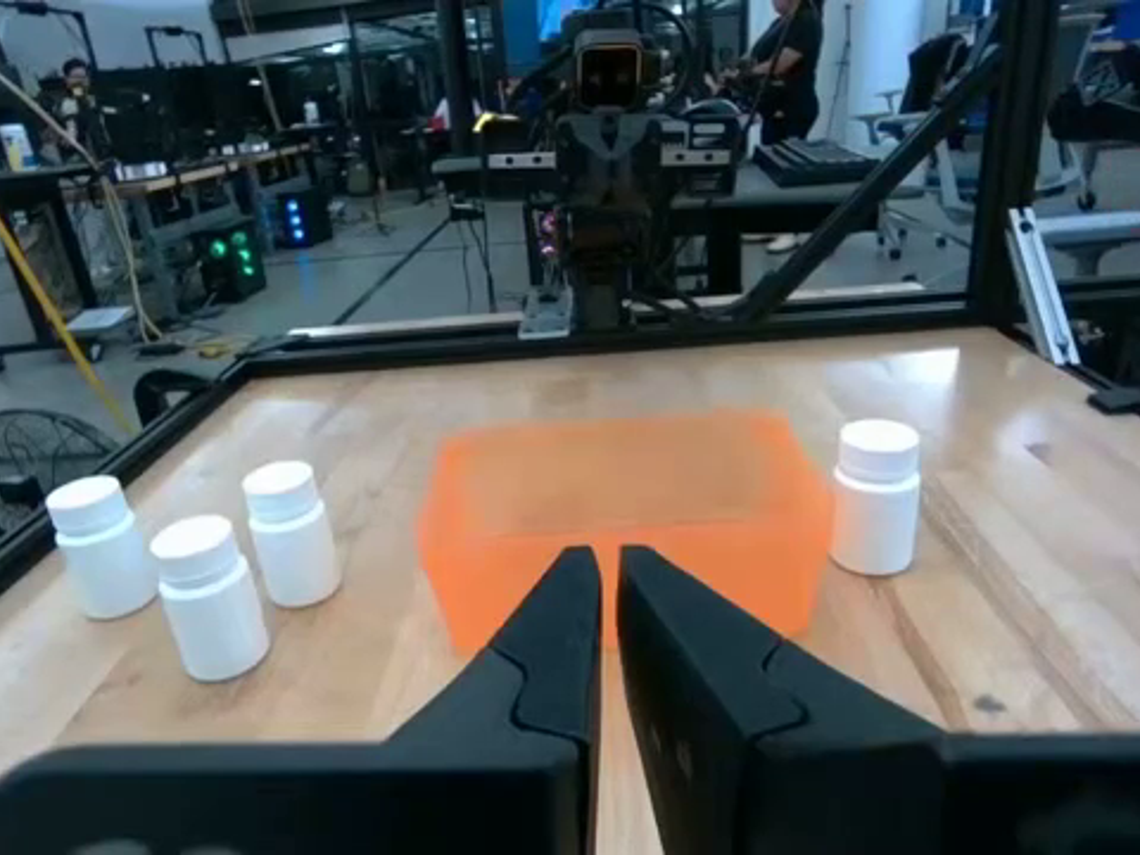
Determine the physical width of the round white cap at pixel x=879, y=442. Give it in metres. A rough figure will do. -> 0.03
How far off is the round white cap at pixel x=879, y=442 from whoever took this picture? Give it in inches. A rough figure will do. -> 14
